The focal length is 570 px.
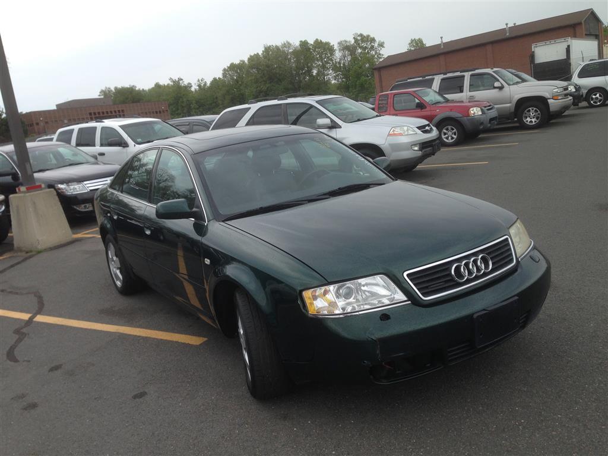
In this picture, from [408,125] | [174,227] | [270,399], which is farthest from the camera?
[408,125]

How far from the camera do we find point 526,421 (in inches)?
115

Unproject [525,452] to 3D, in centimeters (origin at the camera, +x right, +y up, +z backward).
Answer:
(105, -106, -270)

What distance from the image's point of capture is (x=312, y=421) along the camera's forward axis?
3.23 meters

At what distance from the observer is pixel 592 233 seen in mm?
6121

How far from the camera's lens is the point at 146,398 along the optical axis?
3.82m

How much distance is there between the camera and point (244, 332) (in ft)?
10.9

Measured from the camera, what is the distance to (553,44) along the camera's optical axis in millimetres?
27703

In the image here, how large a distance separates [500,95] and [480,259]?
15.6 meters

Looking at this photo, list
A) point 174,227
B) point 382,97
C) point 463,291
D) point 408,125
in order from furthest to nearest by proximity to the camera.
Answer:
point 382,97, point 408,125, point 174,227, point 463,291

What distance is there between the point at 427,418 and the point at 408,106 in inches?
542

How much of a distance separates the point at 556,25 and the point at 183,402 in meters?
48.8

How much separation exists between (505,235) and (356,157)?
5.82ft

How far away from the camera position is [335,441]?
3002mm

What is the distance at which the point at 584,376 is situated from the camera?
3.27m

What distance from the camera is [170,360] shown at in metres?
4.37

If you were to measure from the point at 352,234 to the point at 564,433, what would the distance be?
4.81ft

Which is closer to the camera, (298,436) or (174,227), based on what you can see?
(298,436)

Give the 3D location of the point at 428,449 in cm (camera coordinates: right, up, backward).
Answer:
(62, -109, -281)

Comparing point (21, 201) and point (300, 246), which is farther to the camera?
point (21, 201)

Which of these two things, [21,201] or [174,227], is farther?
[21,201]

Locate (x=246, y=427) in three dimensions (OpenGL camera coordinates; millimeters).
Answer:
(-332, -1147, -3275)

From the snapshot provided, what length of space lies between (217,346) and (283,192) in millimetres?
1354
